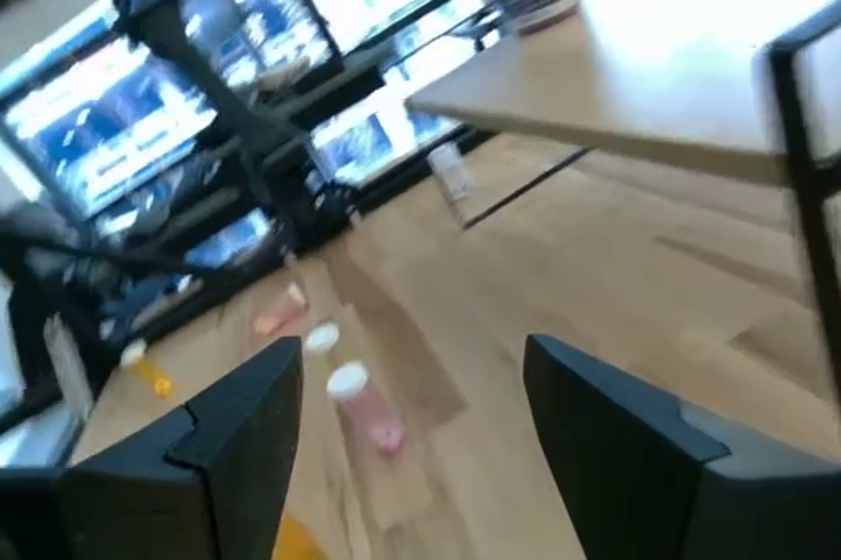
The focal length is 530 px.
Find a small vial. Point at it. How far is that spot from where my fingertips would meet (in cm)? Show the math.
Where the fingertips would meet: pixel (424, 356), depth: about 10.9 cm
Small vial: pixel (352, 390), depth: about 32.1 cm
Forward = object depth - fingertip depth = 32.1 - 10.9 = 21.2 cm
Right of the fingertips: about -2.3 cm
Down from the fingertips: about 5.7 cm
Straight-line distance = sqrt(forward^2 + right^2 + down^2) = sqrt(21.2^2 + (-2.3)^2 + 5.7^2) = 22.1 cm
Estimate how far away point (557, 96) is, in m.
0.286
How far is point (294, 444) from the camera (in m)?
0.096
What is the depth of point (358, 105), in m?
1.097
